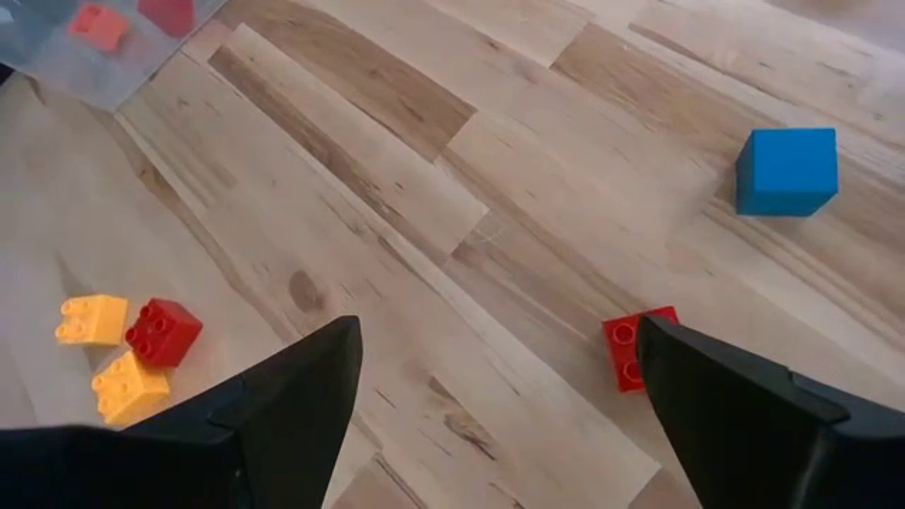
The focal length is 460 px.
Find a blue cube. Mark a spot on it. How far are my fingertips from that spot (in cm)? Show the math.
Where the fingertips would meet: pixel (505, 332), depth ≈ 10.9 cm
Blue cube: pixel (788, 171), depth ≈ 18.8 cm
Forward = object depth - fingertip depth = 18.8 - 10.9 = 7.9 cm
Right of the fingertips ≈ 12.5 cm
Down from the fingertips ≈ -5.3 cm
Total distance = √(forward² + right² + down²) = √(7.9² + 12.5² + (-5.3)²) = 15.7 cm
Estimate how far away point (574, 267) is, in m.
0.235
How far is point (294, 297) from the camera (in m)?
0.281
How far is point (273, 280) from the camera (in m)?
0.289
